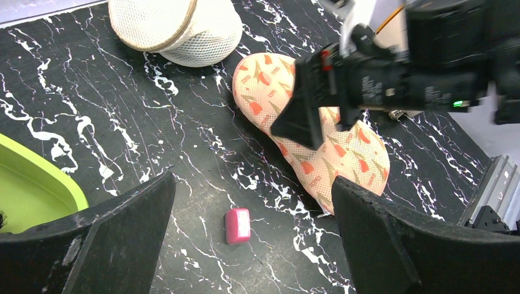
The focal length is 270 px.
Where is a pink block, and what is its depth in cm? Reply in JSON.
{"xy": [237, 225], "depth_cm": 31.8}
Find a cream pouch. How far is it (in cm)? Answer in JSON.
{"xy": [178, 24], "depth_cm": 33.8}
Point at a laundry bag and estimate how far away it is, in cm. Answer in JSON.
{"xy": [355, 154], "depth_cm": 40.8}
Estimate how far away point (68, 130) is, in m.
0.34
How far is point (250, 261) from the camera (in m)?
0.36
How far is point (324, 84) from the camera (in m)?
0.27
